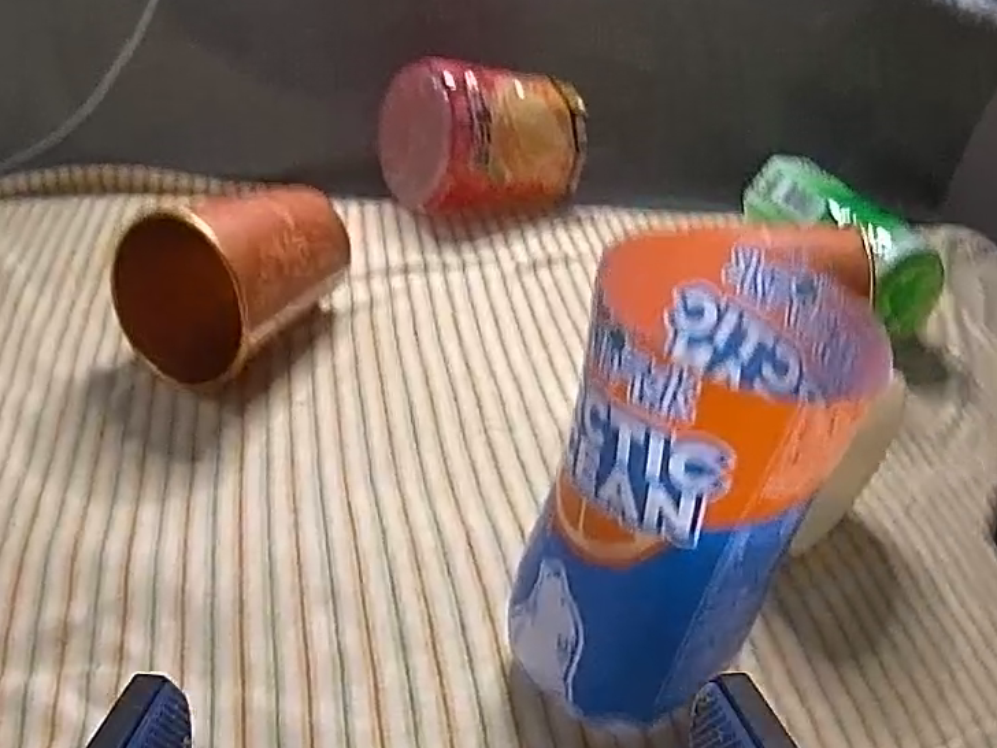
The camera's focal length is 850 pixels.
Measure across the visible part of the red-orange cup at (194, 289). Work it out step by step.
Physical size ≈ 9.8 cm
Opposite edges: (131, 343), (313, 189)
Size in pixels = √((313 - 131)² + (343 - 189)²) = 238 px
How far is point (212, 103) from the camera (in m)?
0.445
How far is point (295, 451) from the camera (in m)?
0.302
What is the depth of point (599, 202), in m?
0.525
